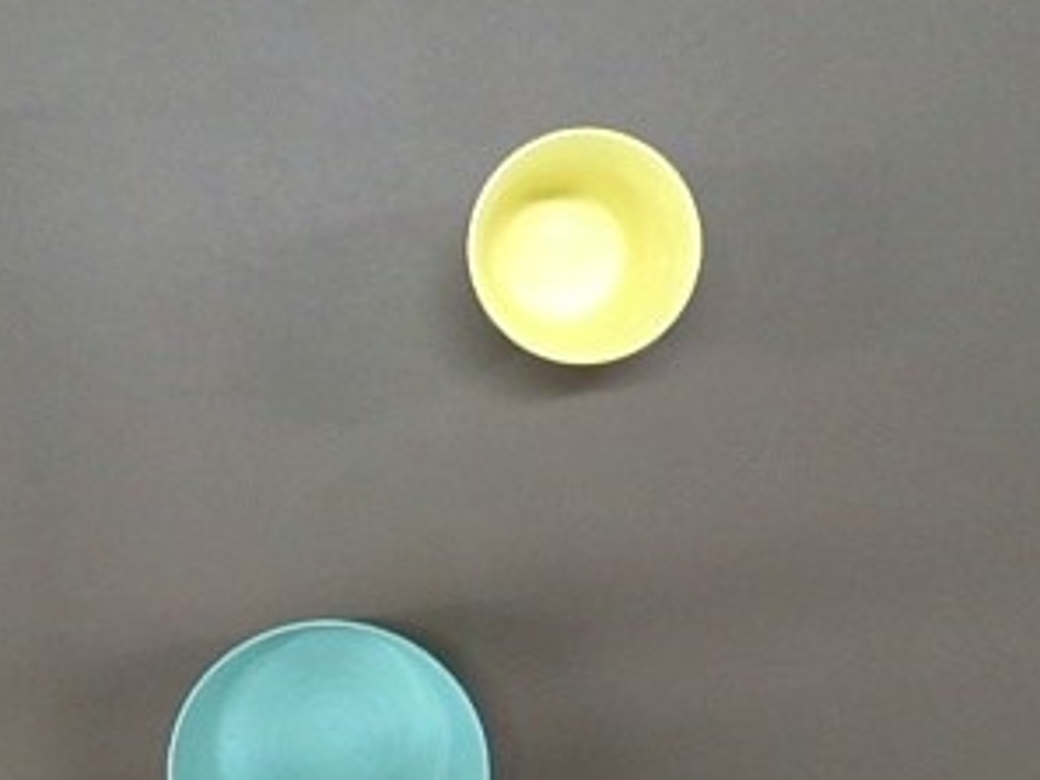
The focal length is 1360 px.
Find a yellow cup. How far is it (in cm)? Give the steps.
Location: (586, 239)
Endpoints: (501, 329), (667, 163)
Apparent span = sqrt((667 - 501)**2 + (329 - 163)**2) = 235 px
Actual span ~ 8.7 cm
Depth = focal length * actual span / apparent span = 1360 * 8.7 / 235 = 50.3 cm
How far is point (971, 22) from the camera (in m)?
0.516
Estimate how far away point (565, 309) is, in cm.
52.6
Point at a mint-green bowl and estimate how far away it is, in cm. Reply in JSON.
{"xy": [327, 750], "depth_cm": 55.3}
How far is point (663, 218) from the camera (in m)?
0.478
